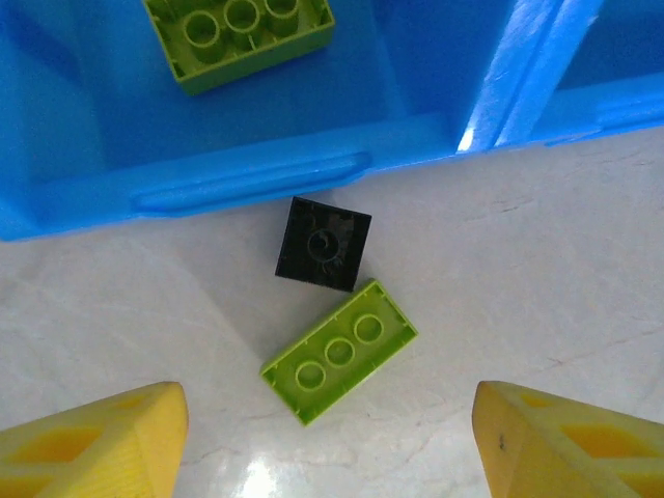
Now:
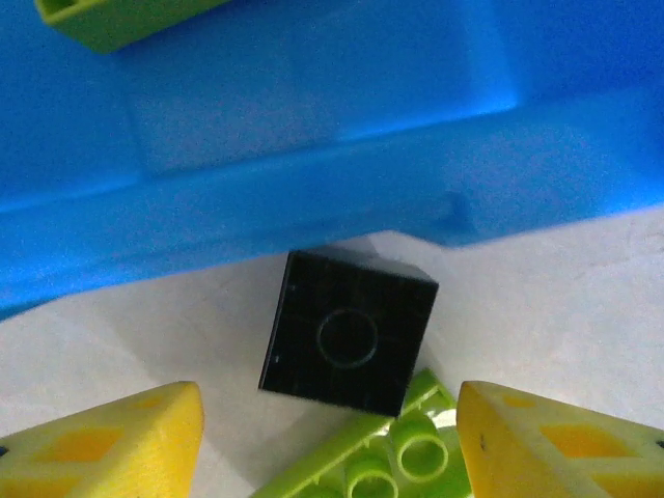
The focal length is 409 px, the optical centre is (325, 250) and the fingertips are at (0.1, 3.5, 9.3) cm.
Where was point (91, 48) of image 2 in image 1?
[189, 93]
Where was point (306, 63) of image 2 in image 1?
[299, 98]
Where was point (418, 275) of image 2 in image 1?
[361, 212]
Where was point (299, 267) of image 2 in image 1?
[297, 207]
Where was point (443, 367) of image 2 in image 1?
[381, 280]
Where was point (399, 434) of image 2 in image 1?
[354, 313]
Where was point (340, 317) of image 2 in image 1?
[320, 234]
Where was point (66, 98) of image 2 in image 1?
[167, 118]
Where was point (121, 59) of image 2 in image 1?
[199, 99]
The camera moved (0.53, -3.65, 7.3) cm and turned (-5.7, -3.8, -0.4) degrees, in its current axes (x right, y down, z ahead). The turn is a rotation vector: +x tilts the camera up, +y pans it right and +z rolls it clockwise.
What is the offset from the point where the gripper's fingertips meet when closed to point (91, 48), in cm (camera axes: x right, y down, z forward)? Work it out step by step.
In image 1: (189, 93)
Lens distortion: small
Corrected for the turn = (189, 93) rotated by (5.7, 3.8, 0.4) degrees = (214, 47)
Shift in x = 214 - 91 = 123 px
Pixels from centre = 214 - 325 = -111 px
Depth = (focal length * move right - pixels from centre * move ahead) / shift = (409 * 0.53 - (-111) * 7.3) / 123 = (216.77 - (-810.3)) / 123 = 1027.07 / 123 = 8.4 cm
Right of the camera = (x - centre x) * depth / focal length = (91 - 325) * 8.4 / 409 = -4.8 cm
Down from the camera = (y - centre y) * depth / focal length = (48 - 250) * 8.4 / 409 = -4.1 cm
Offset = (right, down, depth) - fingertips = (-4.8, -4.1, 8.4) - (0.1, 3.5, 9.3) = (-4.9, -7.6, -0.9) cm
Between the fingers? no
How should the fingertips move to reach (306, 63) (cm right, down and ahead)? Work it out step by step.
In image 1: (299, 98)
Lens distortion: small
Corrected for the turn = (299, 98) rotated by (5.7, 3.8, 0.4) degrees = (327, 50)
Shift in x = 327 - 306 = 21 px
Pixels from centre = 327 - 325 = 2 px
Depth = (focal length * move right - pixels from centre * move ahead) / shift = (409 * 0.53 - 2 * 7.3) / 21 = (216.77 - 14.6) / 21 = 202.17 / 21 = 9.6 cm
Right of the camera = (x - centre x) * depth / focal length = (306 - 325) * 9.6 / 409 = -0.4 cm
Down from the camera = (y - centre y) * depth / focal length = (63 - 250) * 9.6 / 409 = -4.4 cm
Offset = (right, down, depth) - fingertips = (-0.4, -4.4, 9.6) - (0.1, 3.5, 9.3) = (-0.5, -7.9, 0.3) cm
Between the fingers? no
